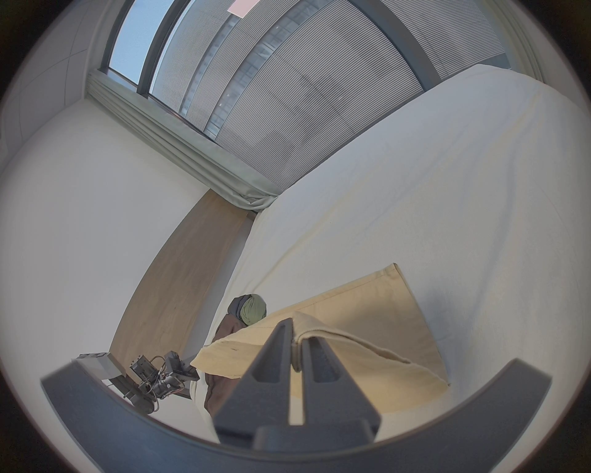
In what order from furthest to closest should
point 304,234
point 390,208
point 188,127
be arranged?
point 188,127
point 304,234
point 390,208

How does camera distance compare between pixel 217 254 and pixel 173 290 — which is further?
pixel 217 254

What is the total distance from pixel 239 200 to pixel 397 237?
3.809ft

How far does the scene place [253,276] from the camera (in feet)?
2.37

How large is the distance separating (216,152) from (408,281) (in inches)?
50.03

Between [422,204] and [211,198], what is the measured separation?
51.70 inches

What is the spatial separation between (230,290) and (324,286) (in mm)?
660

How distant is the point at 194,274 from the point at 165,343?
1.472ft

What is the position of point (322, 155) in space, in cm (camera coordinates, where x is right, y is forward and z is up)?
(20.4, 107.3, 59.4)

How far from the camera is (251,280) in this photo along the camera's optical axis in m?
0.71

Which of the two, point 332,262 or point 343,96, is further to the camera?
point 343,96

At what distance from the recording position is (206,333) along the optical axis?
2.628 ft

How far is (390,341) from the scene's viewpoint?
0.660 ft

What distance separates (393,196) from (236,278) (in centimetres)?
84.9

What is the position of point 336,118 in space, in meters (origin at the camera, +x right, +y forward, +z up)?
(0.272, 0.868, 0.767)

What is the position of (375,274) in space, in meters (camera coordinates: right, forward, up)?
(0.163, 0.296, -0.075)

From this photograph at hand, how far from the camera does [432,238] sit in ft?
0.79

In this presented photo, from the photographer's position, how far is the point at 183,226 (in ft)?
3.17

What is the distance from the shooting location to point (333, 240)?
46.1cm

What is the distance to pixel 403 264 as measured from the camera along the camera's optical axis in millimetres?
263

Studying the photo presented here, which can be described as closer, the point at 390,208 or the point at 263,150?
the point at 390,208

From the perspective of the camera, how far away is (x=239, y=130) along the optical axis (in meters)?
1.02

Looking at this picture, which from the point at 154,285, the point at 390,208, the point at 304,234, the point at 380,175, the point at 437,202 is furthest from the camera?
the point at 154,285
